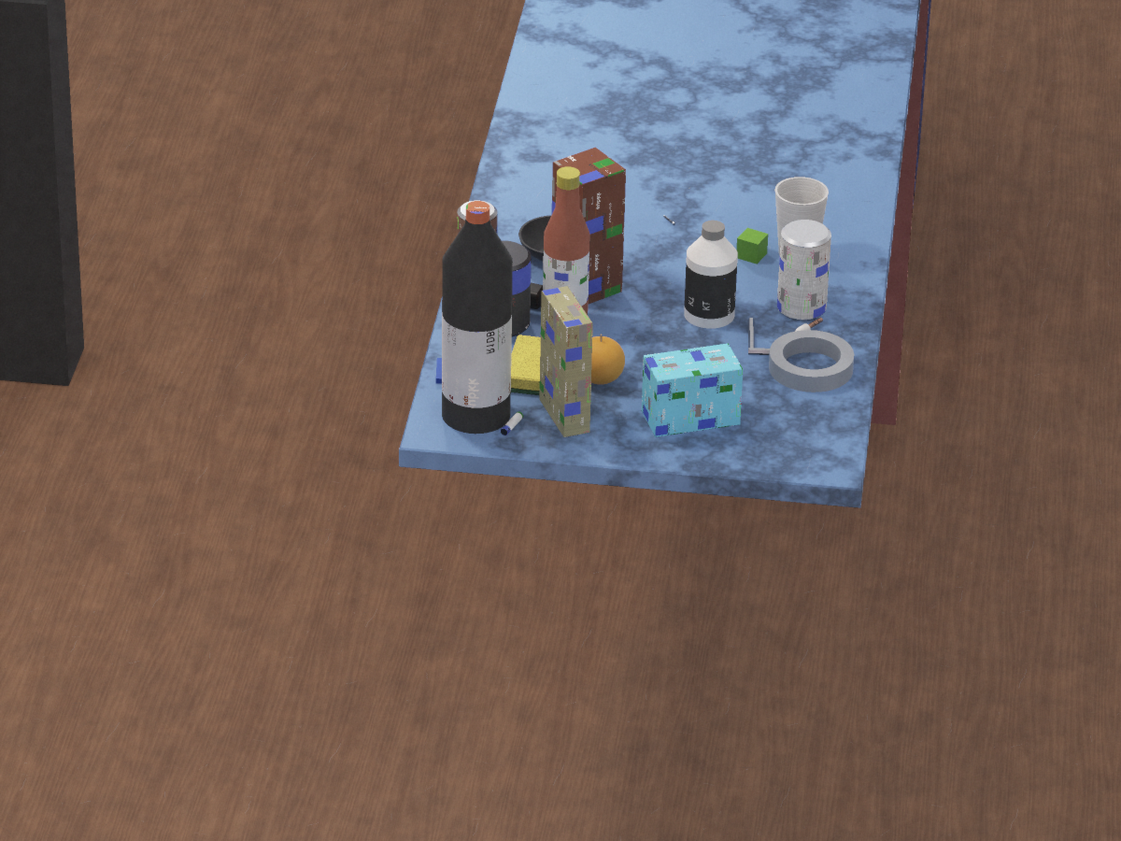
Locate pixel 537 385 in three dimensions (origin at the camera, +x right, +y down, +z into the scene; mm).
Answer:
(-29, -45, 5353)

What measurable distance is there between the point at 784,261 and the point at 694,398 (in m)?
0.304

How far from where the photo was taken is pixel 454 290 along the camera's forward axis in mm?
5177

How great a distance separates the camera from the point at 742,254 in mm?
5636

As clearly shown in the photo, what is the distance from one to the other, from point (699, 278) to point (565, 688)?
40.47 inches

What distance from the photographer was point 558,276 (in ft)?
17.818

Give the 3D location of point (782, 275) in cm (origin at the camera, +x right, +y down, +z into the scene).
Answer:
(29.3, -19.2, 549.5)

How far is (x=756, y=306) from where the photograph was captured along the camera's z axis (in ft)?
18.198

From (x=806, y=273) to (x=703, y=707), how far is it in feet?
3.298

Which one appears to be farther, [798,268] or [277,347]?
[277,347]

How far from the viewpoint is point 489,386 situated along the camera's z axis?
525.2 centimetres

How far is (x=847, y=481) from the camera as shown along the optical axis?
5217 millimetres

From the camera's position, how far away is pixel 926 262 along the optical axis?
7296 mm

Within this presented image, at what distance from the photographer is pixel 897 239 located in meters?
6.676

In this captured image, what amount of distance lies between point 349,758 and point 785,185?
115.0 cm

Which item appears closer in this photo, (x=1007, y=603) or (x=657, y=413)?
(x=657, y=413)

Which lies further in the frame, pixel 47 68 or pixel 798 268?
pixel 47 68
